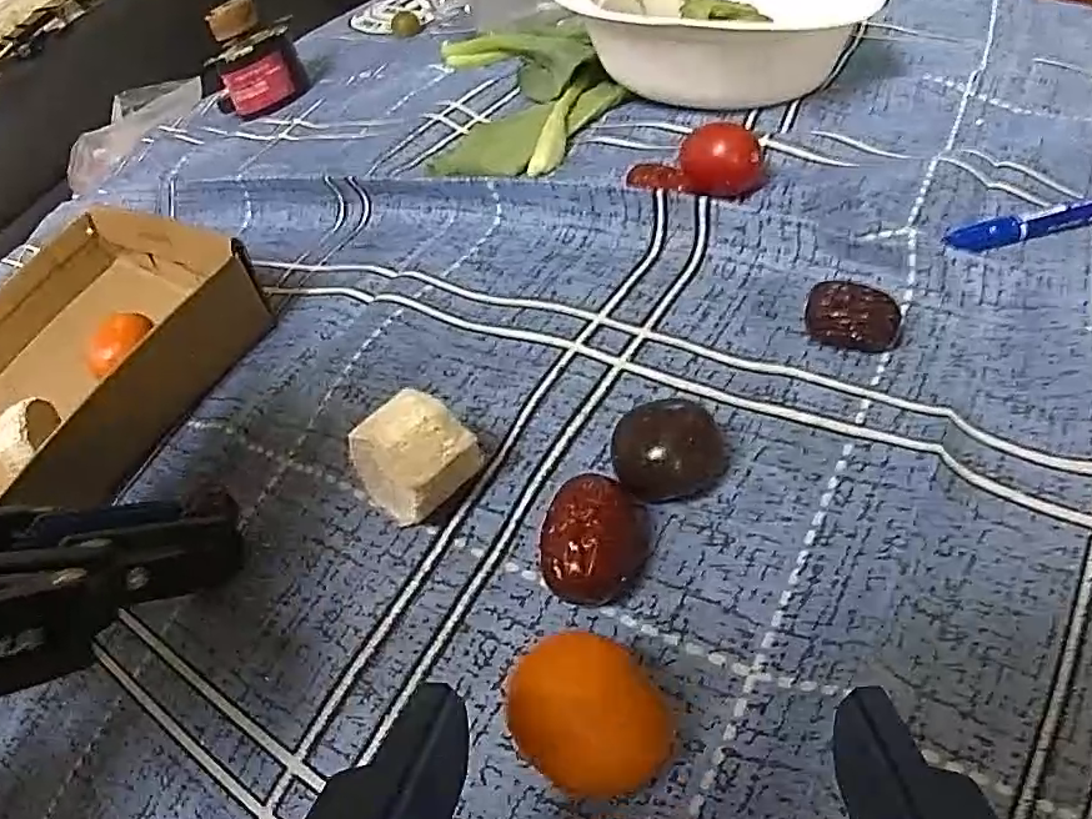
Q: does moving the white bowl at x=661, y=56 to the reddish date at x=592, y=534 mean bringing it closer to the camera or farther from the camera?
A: closer
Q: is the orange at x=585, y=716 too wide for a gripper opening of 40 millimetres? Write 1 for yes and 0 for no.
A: 0
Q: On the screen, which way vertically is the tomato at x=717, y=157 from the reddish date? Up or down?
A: up
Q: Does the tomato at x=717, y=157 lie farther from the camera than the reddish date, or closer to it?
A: farther
